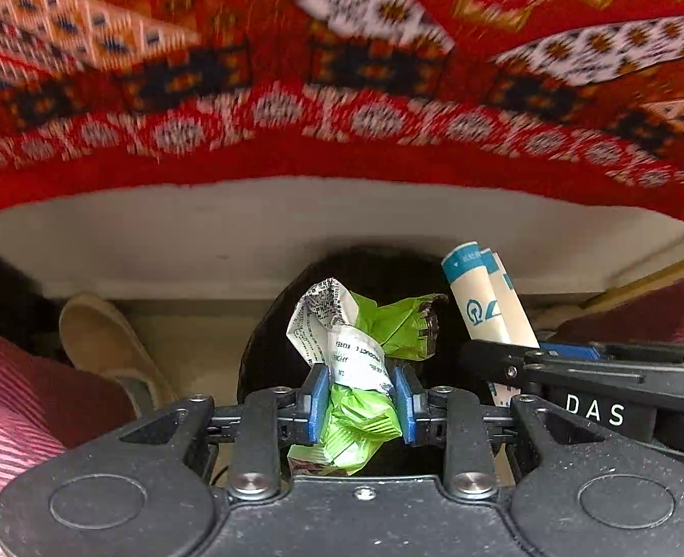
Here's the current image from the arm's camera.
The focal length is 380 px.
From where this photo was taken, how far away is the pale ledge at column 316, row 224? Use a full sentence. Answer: From the lens, the pale ledge at column 316, row 224 is about 15.0 inches away.
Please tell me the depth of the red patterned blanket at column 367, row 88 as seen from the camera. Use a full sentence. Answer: In camera coordinates, the red patterned blanket at column 367, row 88 has a depth of 6.7 inches.
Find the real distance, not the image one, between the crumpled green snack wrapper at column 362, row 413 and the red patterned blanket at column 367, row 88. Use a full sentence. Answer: The distance separating the crumpled green snack wrapper at column 362, row 413 and the red patterned blanket at column 367, row 88 is roughly 5.8 inches.
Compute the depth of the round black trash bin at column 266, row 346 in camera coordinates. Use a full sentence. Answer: From the viewpoint of this photo, the round black trash bin at column 266, row 346 is 15.1 inches away.
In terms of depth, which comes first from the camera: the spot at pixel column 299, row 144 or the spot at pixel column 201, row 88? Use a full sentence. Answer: Comparing the spot at pixel column 299, row 144 with the spot at pixel column 201, row 88, the nearer to the camera is the spot at pixel column 201, row 88.
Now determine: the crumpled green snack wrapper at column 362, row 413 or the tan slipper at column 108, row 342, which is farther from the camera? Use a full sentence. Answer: Of the crumpled green snack wrapper at column 362, row 413 and the tan slipper at column 108, row 342, the more distant from the viewpoint is the tan slipper.
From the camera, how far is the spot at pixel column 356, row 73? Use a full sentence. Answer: The distance between the lens and the spot at pixel column 356, row 73 is 6.4 inches.
